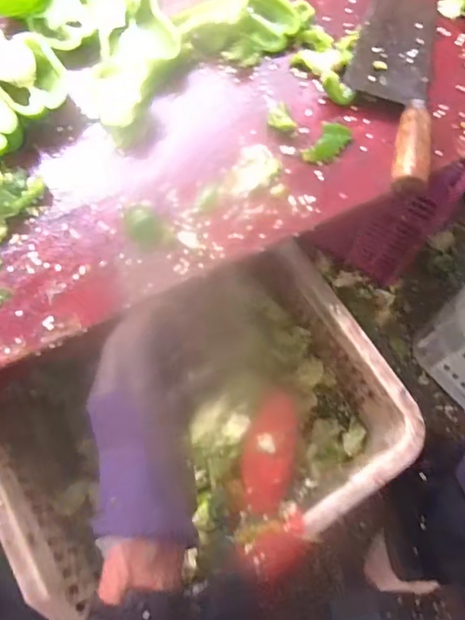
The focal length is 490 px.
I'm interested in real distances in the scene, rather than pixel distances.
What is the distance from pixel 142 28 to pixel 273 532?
48.0 centimetres

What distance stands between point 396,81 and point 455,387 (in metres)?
0.447

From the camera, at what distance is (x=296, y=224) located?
43.1 cm

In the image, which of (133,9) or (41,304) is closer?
(41,304)

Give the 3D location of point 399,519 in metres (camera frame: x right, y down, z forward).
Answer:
(0.186, 0.228, 0.559)

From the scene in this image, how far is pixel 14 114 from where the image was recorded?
438mm

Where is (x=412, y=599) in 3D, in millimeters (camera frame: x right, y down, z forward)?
(190, 297, 534)

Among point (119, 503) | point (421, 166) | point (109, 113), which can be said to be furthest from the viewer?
point (109, 113)

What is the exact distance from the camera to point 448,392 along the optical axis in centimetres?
71.5

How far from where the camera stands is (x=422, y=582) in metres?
0.528

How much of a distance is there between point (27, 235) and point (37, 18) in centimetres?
23.7

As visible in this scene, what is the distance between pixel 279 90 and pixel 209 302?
24.5cm

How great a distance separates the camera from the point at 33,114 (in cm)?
44.2

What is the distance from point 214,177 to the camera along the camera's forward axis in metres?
0.443

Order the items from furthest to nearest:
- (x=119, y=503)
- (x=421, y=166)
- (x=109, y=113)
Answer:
(x=109, y=113) > (x=421, y=166) > (x=119, y=503)

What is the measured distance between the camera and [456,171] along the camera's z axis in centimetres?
46.3

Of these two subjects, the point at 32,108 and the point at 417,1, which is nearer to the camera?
the point at 32,108

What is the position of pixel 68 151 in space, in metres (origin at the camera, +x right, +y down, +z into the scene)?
(-0.156, -0.155, 0.465)

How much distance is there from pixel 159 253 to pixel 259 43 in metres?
0.248

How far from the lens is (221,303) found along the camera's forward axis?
0.574 m

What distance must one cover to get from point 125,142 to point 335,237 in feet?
0.716

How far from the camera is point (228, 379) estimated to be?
559 millimetres

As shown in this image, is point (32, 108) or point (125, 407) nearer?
point (125, 407)
